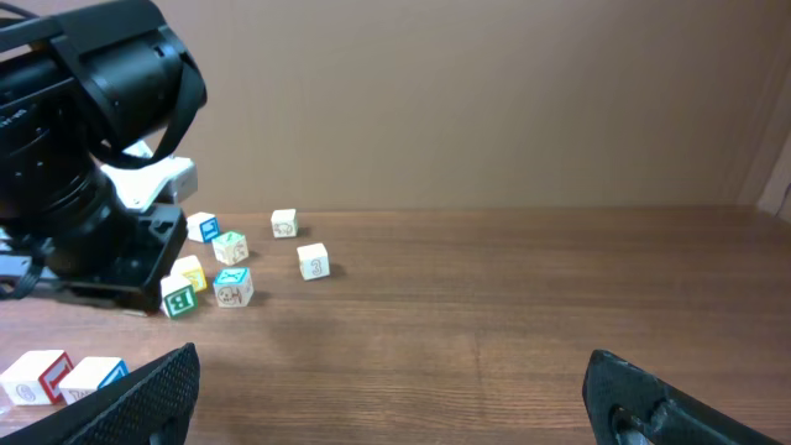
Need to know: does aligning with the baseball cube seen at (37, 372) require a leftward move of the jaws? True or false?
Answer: true
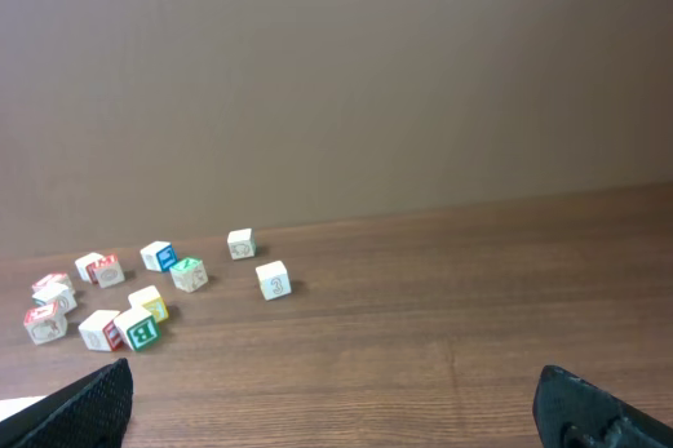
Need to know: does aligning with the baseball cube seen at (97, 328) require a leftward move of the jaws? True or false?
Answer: true
